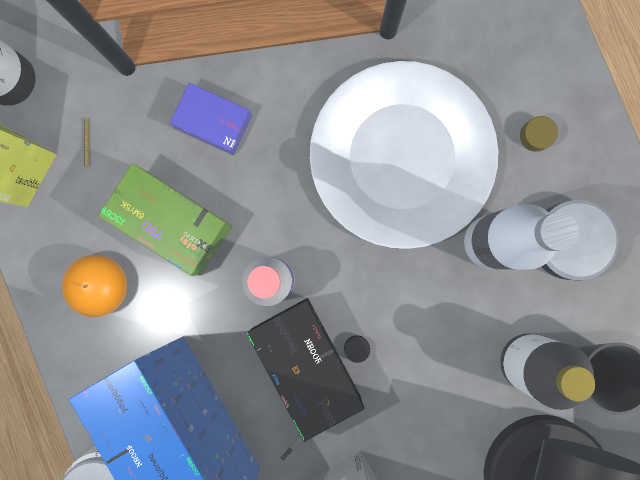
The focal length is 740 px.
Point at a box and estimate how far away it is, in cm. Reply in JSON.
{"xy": [165, 221], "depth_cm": 73.9}
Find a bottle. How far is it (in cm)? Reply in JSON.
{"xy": [519, 237], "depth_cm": 63.1}
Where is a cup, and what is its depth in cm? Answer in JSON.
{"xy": [615, 377], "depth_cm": 78.6}
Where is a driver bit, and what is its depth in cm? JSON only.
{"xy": [86, 142], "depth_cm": 80.6}
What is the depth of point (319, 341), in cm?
72.6
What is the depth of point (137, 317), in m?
0.803
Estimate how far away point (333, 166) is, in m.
0.798
